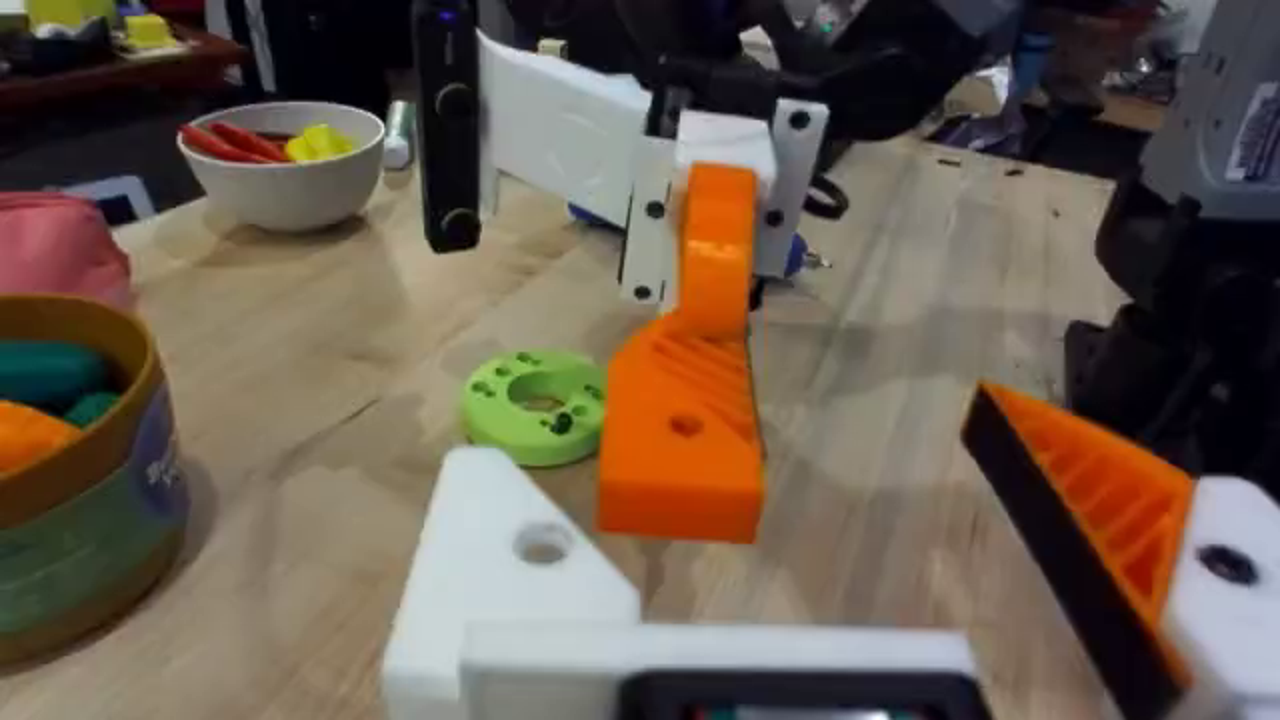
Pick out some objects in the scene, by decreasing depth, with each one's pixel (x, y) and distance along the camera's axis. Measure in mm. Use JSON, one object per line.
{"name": "yellow toy", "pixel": [143, 31], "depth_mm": 1339}
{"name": "cylindrical container", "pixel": [399, 145], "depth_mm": 706}
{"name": "red chili pepper", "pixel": [243, 139], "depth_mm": 591}
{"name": "red chili pepper", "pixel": [203, 141], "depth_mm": 561}
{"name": "white bowl", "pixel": [303, 197], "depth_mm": 551}
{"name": "pink bag", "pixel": [49, 241], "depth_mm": 434}
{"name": "teal toy", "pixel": [541, 409], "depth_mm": 434}
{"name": "teal toy", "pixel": [49, 377], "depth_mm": 316}
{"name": "teal toy", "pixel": [91, 409], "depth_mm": 305}
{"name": "cylindrical container", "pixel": [87, 529], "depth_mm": 272}
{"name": "orange toy", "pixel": [681, 453], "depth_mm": 165}

